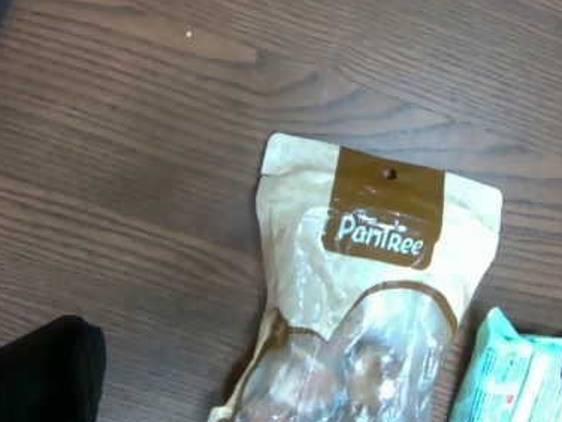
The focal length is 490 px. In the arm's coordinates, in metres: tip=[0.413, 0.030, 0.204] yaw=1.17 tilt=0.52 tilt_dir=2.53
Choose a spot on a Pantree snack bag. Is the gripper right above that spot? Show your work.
Pantree snack bag: pixel (381, 226)
Going straight down, the gripper lands at: (289, 248)
Offset right in the image ≈ 0.054 m
Offset up in the image ≈ 0.012 m
Image right, in the arm's axes = (cos(yaw), sin(yaw)) = (cos(1.17), sin(1.17)) = (0.390, 0.921)
Image up, in the arm's axes = (-sin(yaw), cos(yaw)) = (-0.921, 0.390)
Move = offset right · image right + offset up · image up = 0.054 · (0.390, 0.921) + 0.012 · (-0.921, 0.390) = (0.010, 0.054) m
Target = tip + move = (0.413, 0.030) + (0.010, 0.054) = (0.423, 0.084) m
Length of the move = √(0.010² + 0.054²) = 0.055 m
Lined up (within 0.02 m)? 0.055 ≥ 0.02, so no
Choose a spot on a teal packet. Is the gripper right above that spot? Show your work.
Teal packet: pixel (511, 406)
Going straight down, the gripper lands at: (289, 248)
Offset right in the image ≈ 0.132 m
Offset up in the image ≈ -0.095 m
Image right, in the arm's axes = (cos(yaw), sin(yaw)) = (cos(1.17), sin(1.17)) = (0.390, 0.921)
Image up, in the arm's axes = (-sin(yaw), cos(yaw)) = (-0.921, 0.390)
Move = offset right · image right + offset up · image up = 0.132 · (0.390, 0.921) + (-0.095) · (-0.921, 0.390) = (0.139, 0.085) m
Target = tip + move = (0.413, 0.030) + (0.139, 0.085) = (0.552, 0.115) m
Length of the move = √(0.139² + 0.085²) = 0.163 m
Lined up (within 0.02 m)? 0.163 ≥ 0.02, so no
